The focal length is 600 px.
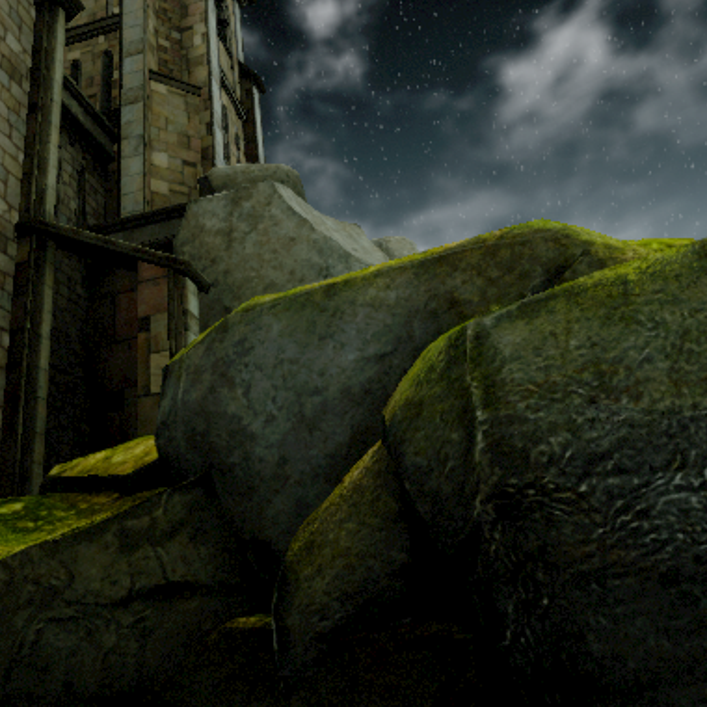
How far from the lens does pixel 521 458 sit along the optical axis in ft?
7.30

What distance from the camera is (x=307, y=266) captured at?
11.8 metres

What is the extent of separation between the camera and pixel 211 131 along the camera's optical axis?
53.1 feet

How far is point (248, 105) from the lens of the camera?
21.7m

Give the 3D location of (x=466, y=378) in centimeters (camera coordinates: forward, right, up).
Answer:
(252, 47, -10)

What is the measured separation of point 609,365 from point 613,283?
1.50 feet

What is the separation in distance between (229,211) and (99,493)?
7.91 meters

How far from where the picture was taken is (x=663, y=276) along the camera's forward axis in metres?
2.46

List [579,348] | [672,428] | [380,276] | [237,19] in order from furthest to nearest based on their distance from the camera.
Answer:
[237,19], [380,276], [579,348], [672,428]

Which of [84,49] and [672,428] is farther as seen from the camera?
[84,49]

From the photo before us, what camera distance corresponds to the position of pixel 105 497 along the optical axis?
596 cm

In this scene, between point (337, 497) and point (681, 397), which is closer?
point (681, 397)

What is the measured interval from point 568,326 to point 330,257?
31.6ft

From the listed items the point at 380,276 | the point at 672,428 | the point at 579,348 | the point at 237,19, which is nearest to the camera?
the point at 672,428

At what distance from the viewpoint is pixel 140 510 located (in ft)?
13.5

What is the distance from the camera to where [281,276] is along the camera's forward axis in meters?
11.8

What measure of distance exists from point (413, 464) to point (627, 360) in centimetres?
97

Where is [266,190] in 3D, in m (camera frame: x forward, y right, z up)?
(12.73, -1.89, 3.51)

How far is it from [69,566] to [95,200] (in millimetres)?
13038

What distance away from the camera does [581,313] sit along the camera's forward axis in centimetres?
251

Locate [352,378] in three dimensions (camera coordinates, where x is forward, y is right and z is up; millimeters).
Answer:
(4176, -15, -175)

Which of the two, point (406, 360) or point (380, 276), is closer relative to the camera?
point (406, 360)

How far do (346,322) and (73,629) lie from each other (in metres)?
2.70
